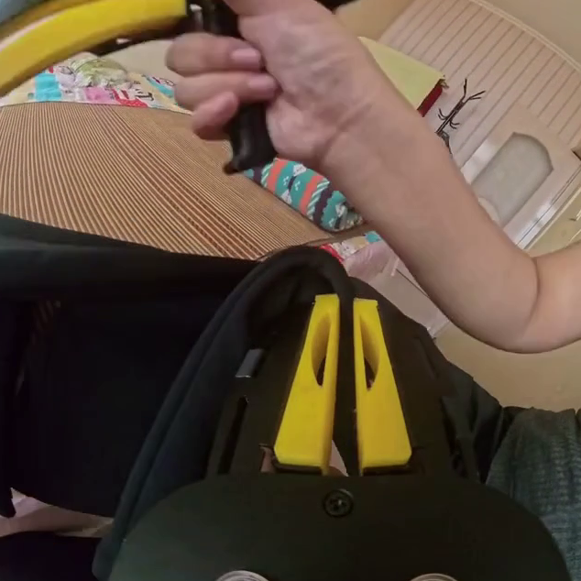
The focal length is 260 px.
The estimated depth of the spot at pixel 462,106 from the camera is 172 centimeters.
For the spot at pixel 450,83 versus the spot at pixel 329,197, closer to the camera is the spot at pixel 329,197.
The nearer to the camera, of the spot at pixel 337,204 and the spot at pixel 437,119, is the spot at pixel 337,204.
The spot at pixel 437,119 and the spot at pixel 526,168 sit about 99 centimeters from each other.
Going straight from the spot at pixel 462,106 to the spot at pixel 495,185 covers 84 centimeters.
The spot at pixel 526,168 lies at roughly 158 centimeters from the camera.
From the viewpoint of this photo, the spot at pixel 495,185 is 181 centimeters away.
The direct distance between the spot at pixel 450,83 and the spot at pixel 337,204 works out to 247 centimeters.
